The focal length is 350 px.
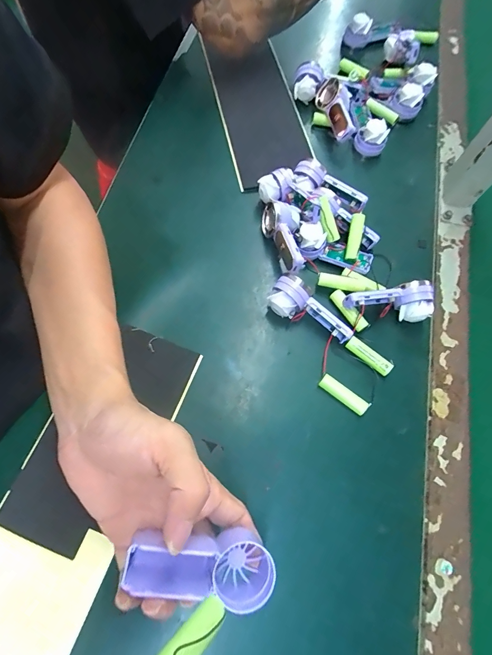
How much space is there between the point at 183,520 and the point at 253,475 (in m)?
0.141

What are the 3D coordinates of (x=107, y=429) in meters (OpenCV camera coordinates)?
(-0.082, 0.060, 0.203)

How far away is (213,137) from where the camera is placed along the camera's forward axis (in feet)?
1.637

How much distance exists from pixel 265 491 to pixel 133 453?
16.4cm

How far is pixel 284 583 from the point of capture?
11.35 inches

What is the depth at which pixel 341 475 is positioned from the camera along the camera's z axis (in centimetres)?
32.6

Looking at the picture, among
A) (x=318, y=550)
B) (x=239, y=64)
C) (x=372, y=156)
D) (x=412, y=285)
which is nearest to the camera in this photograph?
(x=318, y=550)

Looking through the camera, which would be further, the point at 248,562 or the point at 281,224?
the point at 281,224

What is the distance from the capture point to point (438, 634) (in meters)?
0.280

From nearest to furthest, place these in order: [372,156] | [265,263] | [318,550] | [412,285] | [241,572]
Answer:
[241,572] < [318,550] < [412,285] < [265,263] < [372,156]

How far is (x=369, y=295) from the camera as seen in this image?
35.4 cm

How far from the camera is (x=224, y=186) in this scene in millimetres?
459

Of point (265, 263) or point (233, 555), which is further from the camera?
point (265, 263)

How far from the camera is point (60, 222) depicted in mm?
302

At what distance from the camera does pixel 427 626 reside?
0.282 m

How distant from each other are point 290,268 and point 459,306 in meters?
0.200

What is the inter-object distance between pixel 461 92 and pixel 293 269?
0.582 meters

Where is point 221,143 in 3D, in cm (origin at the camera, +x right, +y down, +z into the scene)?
(-3.4, -25.8, 49.0)

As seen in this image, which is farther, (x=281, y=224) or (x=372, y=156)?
(x=372, y=156)

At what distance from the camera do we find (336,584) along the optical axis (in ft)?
0.955

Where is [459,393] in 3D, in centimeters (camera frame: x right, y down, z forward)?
(22.1, 6.8, 36.4)

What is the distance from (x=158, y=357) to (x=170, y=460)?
16.5 centimetres

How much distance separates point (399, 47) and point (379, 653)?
2.542 ft
